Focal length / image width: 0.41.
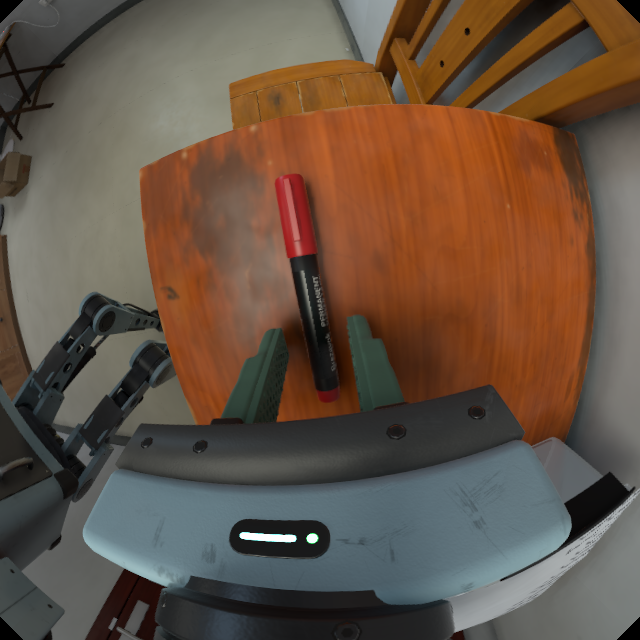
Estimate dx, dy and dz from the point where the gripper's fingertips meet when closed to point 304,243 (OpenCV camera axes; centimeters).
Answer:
(-0.7, -5.1, -1.5)

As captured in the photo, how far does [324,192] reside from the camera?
146 millimetres

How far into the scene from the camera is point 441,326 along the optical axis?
16.2 cm

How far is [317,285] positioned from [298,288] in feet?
0.035

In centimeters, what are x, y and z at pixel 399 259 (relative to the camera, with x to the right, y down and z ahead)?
(4.9, -3.7, 15.3)

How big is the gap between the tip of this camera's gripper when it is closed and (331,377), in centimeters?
2.7

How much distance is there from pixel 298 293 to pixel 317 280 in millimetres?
13

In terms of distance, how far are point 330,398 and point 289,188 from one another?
12.6 cm

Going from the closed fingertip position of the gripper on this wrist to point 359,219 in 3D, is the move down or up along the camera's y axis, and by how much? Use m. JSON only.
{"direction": "up", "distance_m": 0.070}

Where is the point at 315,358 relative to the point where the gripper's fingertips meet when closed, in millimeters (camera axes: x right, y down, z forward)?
(-1, 13, 2)

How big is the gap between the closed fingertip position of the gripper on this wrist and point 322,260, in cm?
4.6

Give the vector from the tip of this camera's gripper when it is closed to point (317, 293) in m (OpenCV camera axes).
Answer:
(0.000, -0.025, -0.006)

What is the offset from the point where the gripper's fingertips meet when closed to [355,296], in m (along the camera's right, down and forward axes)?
(0.024, -0.024, 0.008)

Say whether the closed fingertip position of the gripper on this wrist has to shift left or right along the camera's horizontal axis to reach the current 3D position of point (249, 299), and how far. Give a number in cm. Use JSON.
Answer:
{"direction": "left", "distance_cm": 4.3}

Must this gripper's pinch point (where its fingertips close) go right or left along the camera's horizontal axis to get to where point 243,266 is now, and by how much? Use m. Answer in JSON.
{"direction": "left", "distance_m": 0.047}

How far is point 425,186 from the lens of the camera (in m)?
0.141

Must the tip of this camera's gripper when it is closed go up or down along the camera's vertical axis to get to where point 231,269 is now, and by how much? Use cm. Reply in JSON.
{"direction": "up", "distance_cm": 4.2}

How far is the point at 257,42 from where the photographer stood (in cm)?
67.9

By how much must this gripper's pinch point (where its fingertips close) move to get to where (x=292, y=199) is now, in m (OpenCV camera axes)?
(-0.013, -0.073, -0.024)

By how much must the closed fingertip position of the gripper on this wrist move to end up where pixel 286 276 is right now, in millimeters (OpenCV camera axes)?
(-19, -37, 7)
